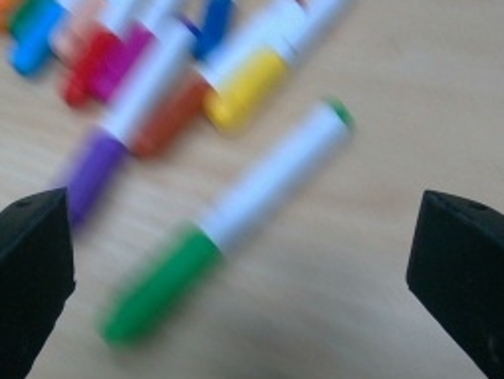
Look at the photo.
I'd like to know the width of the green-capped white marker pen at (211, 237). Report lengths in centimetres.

About 1.6 cm, judging by the image.

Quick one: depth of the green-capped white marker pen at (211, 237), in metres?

About 0.154 m.

